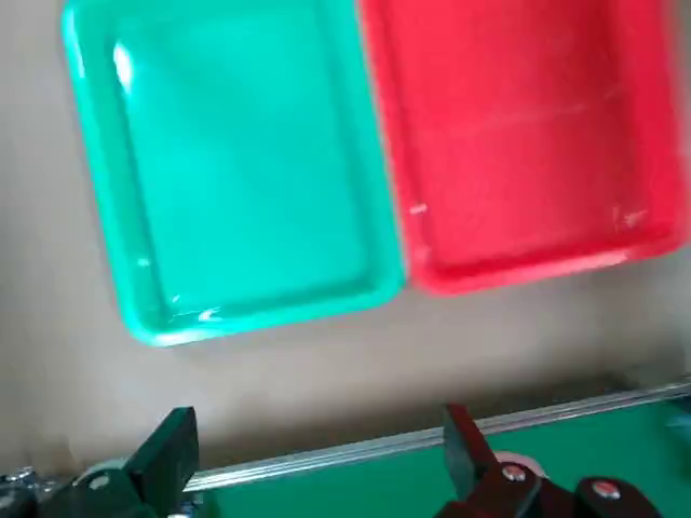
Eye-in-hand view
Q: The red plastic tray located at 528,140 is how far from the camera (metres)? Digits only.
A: 0.398
